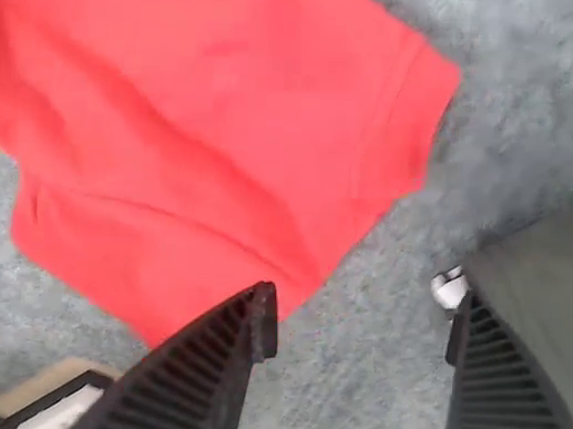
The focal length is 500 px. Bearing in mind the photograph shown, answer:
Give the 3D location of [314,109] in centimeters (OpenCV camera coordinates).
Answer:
(1.2, -4.6, 21.9)

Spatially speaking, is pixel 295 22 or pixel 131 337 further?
pixel 131 337

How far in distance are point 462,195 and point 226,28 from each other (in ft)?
0.424

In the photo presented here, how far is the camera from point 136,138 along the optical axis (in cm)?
22.2

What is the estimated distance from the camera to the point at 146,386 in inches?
3.65

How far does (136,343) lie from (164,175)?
0.294ft

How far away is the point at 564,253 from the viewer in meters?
0.210

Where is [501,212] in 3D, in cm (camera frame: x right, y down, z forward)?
(10.2, -0.1, 23.6)

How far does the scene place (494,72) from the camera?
0.215 meters

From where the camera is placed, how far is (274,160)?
226mm

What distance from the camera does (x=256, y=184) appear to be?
0.230 meters

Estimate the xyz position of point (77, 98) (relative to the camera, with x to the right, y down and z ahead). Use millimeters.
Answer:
(-89, -50, 216)

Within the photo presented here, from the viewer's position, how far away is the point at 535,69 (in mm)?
214

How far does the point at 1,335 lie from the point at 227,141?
0.496ft

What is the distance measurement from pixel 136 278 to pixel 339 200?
10.5 cm

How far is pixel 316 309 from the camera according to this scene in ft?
0.825

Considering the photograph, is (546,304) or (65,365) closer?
(546,304)

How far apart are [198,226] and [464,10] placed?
0.149 meters

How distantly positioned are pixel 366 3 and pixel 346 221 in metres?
0.095

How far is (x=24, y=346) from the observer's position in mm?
256
